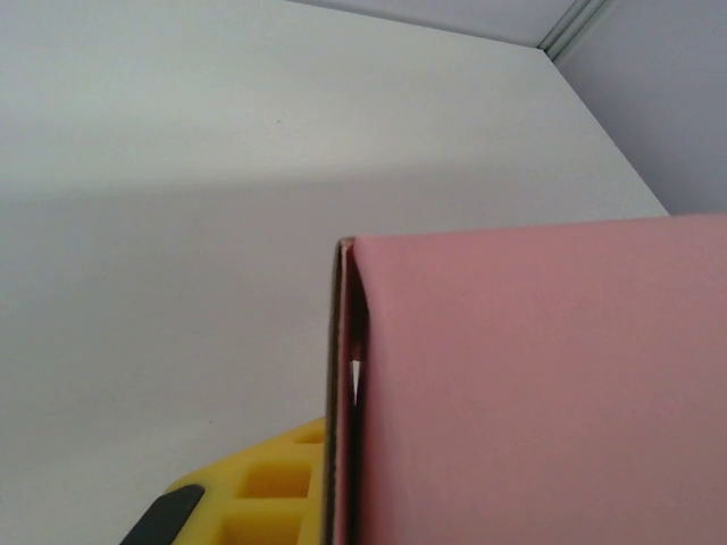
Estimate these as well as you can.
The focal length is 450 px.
Q: Who is nearer to the camera, the surface at <225, 368> or the surface at <652, 206>?
A: the surface at <225, 368>
Q: the depth at the surface at <508, 22>?
A: 66.1cm
Q: Out of the surface at <478, 195> and the surface at <230, 438>, which is closer in?
A: the surface at <230, 438>
Q: Work out which of the surface at <167, 36> and the surface at <123, 236> is closer to the camera.
A: the surface at <123, 236>
